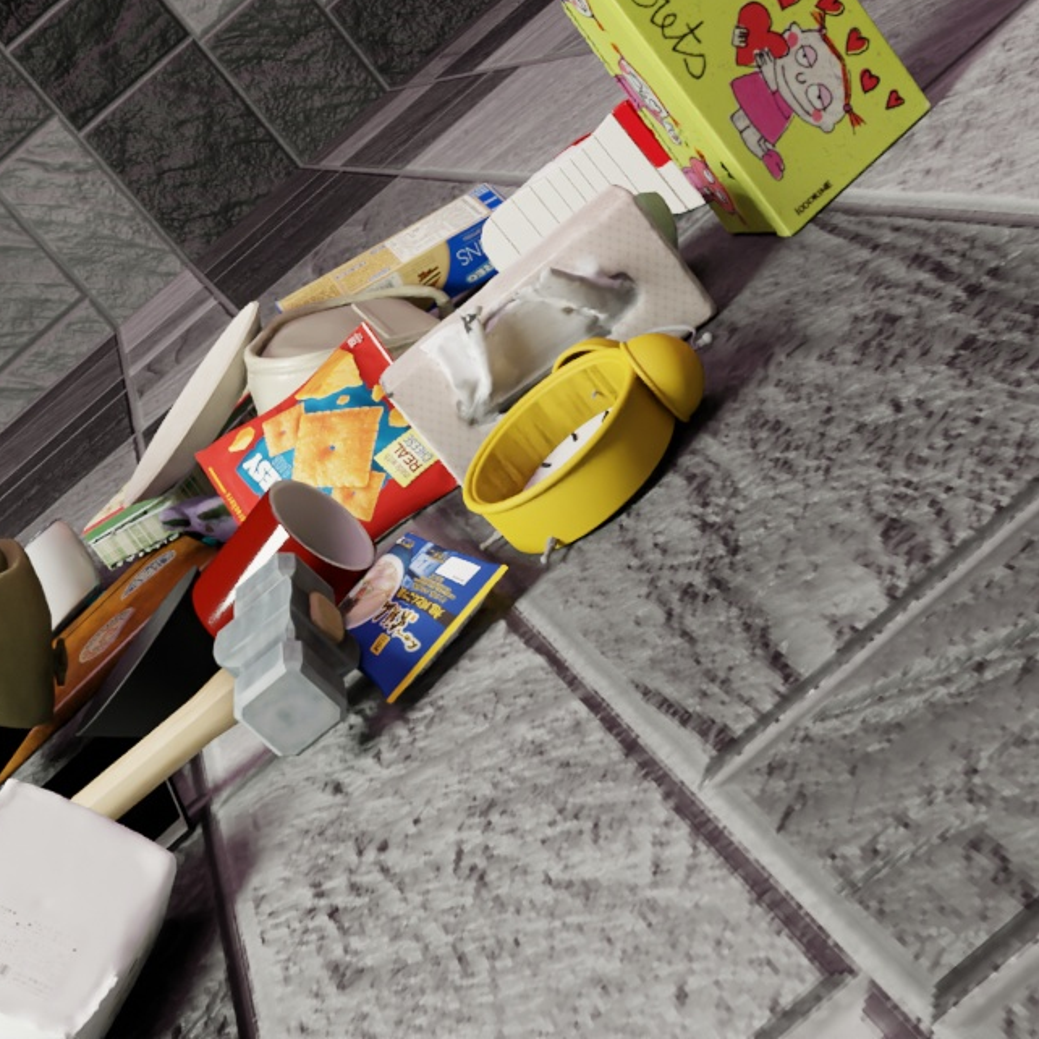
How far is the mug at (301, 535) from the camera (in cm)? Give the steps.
Opposite edges: (332, 497), (213, 636)
Physical size ≈ 10.7 cm
Apparent size = √((332 - 213)² + (636 - 497)²) = 183 px
Focal length ≈ 1490 px
Depth = focal length · physical size / apparent size = 1490 · 10.7 / 183 = 87.1 cm
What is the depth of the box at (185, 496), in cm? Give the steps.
Opposite edges: (84, 542), (250, 406)
Physical size ≈ 18.8 cm
Apparent size = √((250 - 84)² + (542 - 406)²) = 215 px
Depth = focal length · physical size / apparent size = 1490 · 18.8 / 215 = 130.3 cm
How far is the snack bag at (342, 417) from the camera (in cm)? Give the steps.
Opposite edges: (218, 495), (401, 348)
Physical size ≈ 15.0 cm
Apparent size = √((401 - 218)² + (495 - 348)²) = 235 px
Depth = focal length · physical size / apparent size = 1490 · 15.0 / 235 = 95.1 cm
